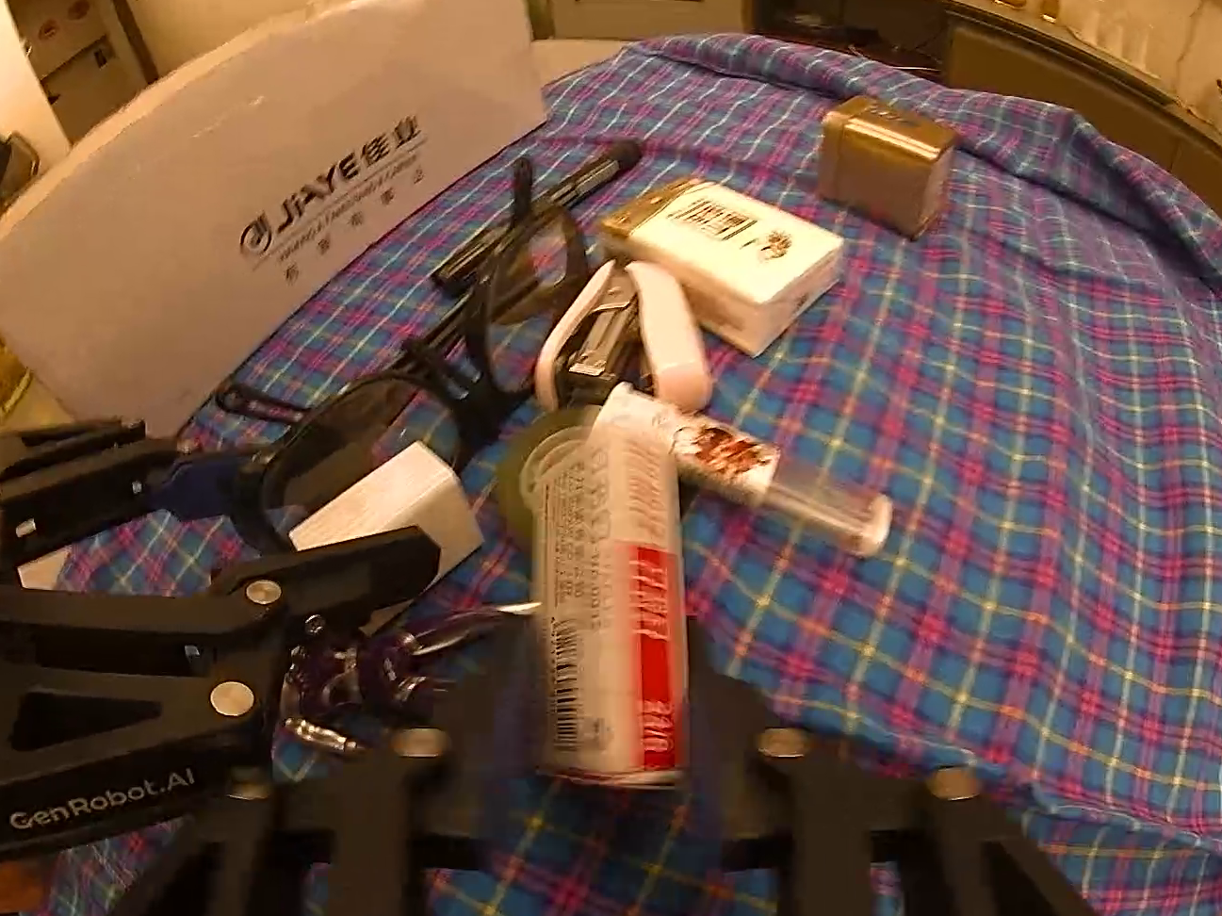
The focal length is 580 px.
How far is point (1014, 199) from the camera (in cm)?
23.0
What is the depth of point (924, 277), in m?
0.197
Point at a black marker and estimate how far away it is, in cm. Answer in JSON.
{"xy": [455, 275], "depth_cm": 21.4}
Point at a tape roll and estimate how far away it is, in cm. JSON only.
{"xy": [513, 470], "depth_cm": 16.3}
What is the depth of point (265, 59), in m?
0.152
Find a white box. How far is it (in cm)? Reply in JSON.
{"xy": [748, 267], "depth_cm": 17.1}
